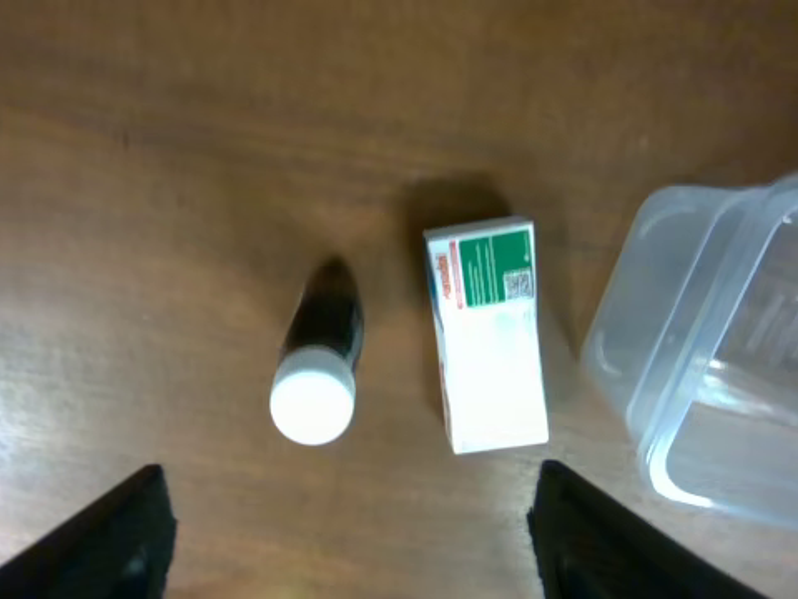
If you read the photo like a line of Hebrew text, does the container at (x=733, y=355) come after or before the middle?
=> before
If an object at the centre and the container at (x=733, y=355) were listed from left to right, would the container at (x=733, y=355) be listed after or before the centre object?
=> after
